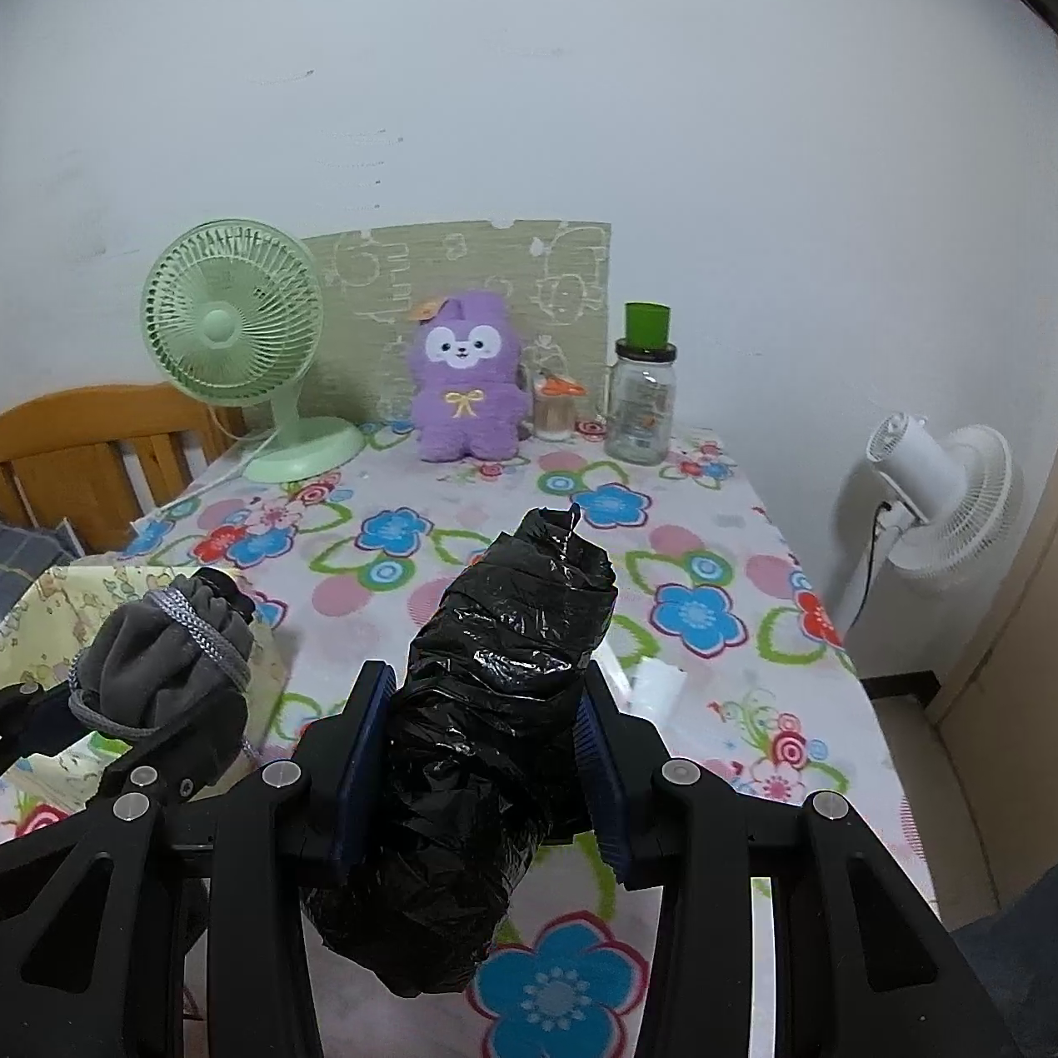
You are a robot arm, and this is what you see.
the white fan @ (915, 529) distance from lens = 21.7in.
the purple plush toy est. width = 4.8in.
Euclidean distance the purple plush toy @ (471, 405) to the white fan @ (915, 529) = 26.2in.
